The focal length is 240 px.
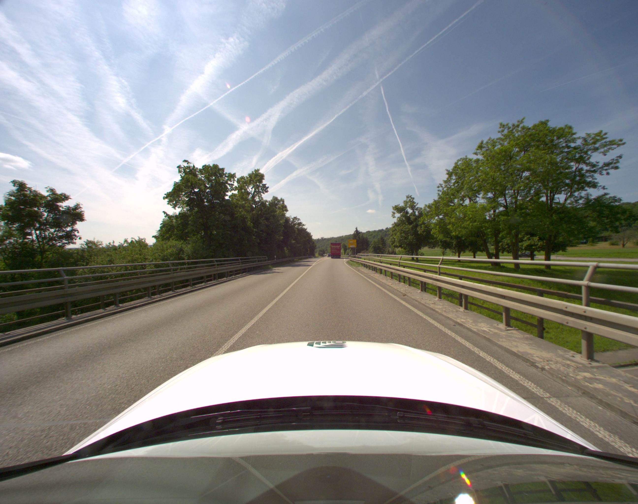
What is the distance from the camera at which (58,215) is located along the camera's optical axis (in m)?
14.9

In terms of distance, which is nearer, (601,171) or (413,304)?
(413,304)

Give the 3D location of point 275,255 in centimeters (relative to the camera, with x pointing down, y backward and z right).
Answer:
(78, -3595, -720)

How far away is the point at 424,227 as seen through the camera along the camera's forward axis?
1548 inches

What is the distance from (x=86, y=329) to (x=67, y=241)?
1479cm

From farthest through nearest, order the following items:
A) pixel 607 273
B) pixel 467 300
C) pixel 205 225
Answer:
pixel 607 273 > pixel 205 225 > pixel 467 300

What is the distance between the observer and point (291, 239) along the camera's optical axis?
2157 inches

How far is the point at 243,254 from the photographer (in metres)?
25.5

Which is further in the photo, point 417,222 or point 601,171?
point 417,222

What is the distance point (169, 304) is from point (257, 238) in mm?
23576

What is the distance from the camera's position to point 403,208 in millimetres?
43384

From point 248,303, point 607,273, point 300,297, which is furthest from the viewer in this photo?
point 607,273

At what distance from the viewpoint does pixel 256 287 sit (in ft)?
35.2

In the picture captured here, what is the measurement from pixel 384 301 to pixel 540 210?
2708 cm

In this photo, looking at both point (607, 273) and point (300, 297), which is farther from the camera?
point (607, 273)

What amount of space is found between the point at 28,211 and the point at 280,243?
2873 centimetres

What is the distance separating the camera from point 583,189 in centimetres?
2737

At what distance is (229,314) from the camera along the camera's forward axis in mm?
6061

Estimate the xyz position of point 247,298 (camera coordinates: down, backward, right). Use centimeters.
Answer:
(163, -826, -263)

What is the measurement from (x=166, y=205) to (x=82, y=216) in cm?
822

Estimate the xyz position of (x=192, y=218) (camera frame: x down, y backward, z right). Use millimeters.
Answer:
(-3028, -23148, -12701)

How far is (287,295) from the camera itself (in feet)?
27.8

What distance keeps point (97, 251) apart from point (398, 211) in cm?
4223
